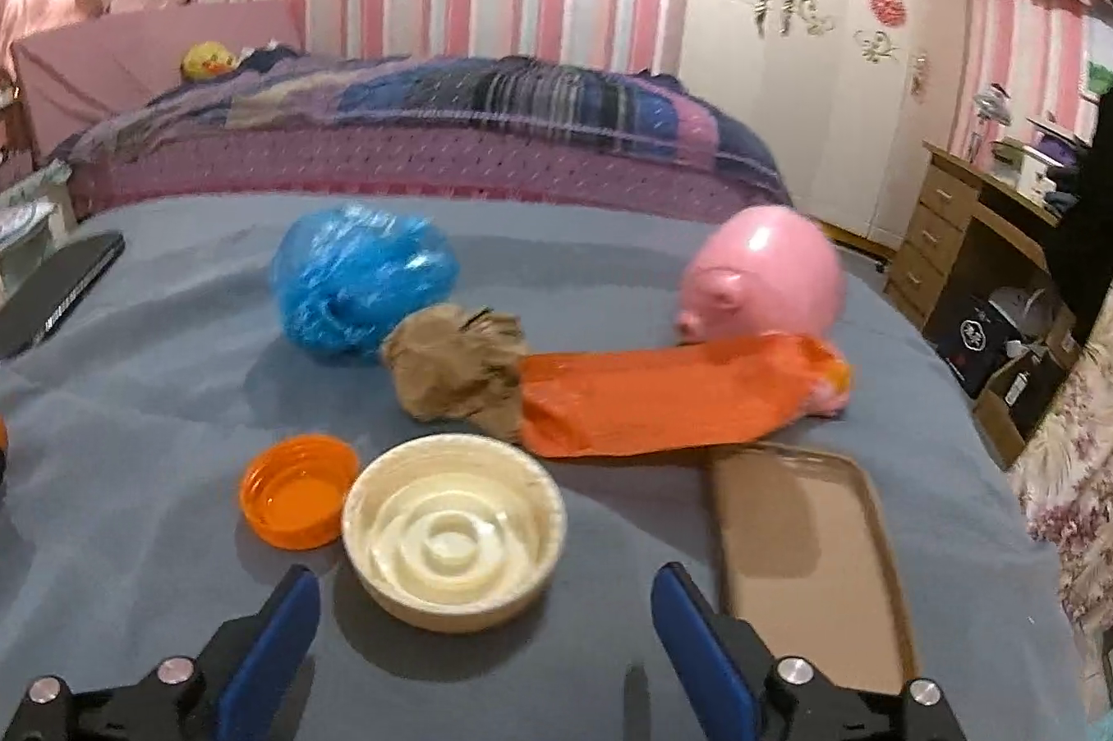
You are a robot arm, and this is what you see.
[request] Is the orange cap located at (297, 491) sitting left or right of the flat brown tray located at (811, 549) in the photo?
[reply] left
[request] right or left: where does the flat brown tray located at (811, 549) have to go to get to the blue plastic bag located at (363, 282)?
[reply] left
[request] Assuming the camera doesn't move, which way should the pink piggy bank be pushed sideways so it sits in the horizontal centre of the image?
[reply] left
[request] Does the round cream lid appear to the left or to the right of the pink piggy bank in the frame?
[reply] left
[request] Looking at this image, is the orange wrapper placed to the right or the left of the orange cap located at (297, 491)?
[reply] right
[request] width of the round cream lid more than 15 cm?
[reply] No
